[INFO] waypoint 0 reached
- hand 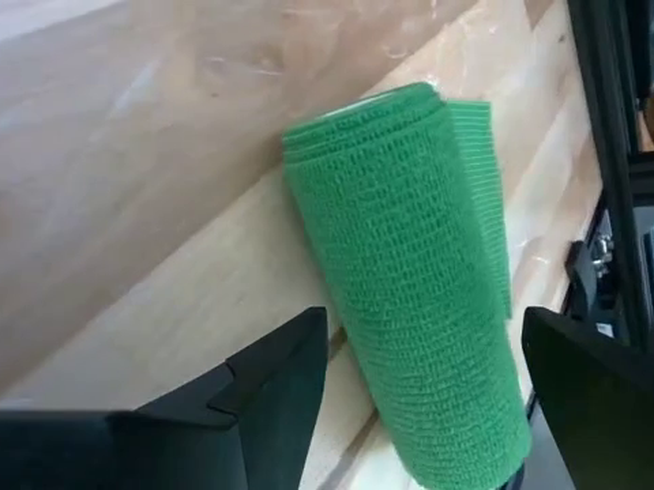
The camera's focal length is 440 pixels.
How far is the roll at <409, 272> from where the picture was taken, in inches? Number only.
4.4
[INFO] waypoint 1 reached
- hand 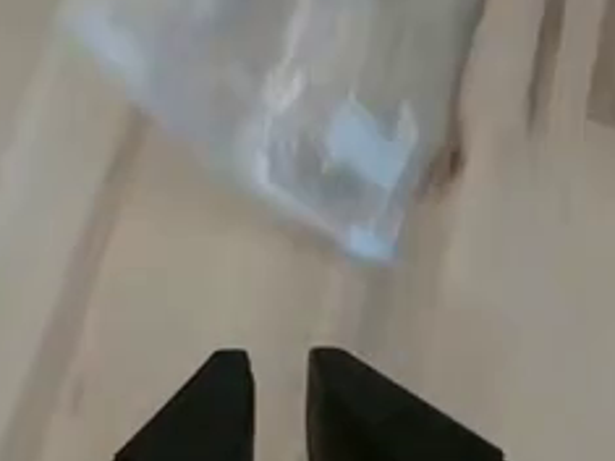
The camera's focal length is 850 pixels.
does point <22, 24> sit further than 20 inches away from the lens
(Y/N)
N
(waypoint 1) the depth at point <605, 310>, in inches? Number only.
14.2
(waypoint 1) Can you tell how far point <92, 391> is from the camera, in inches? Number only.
12.4
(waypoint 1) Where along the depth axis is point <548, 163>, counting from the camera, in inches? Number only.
14.8
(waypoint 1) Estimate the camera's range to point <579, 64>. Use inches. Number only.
15.4
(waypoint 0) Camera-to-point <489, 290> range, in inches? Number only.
4.8
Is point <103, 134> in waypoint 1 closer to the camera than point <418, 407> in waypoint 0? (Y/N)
N
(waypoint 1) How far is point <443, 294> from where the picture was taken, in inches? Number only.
13.8
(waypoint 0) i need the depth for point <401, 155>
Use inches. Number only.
4.1
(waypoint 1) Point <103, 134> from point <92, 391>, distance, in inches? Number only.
4.2
